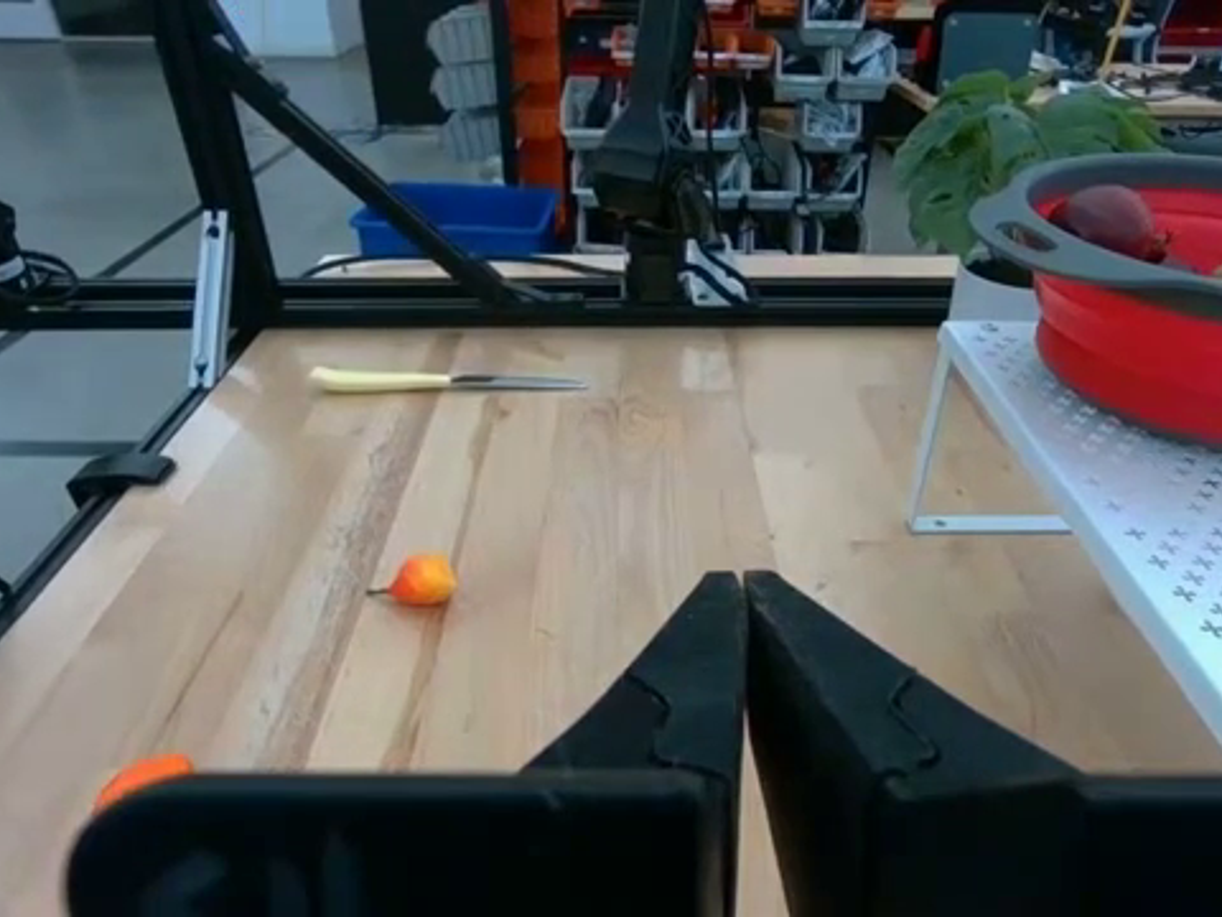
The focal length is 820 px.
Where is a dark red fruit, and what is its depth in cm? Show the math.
Position in the image: (1101, 215)
Endpoints: (1066, 201), (1165, 234)
Span in pixels = sqrt((1165 - 1066)**2 + (234 - 201)**2) = 104 px
True span ~ 4.5 cm
Distance from the camera = focal length * true span / span in pixels = 820 * 4.5 / 104 = 35.5 cm
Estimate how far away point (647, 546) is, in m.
0.499
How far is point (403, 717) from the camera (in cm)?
39.1
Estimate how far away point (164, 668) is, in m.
0.412
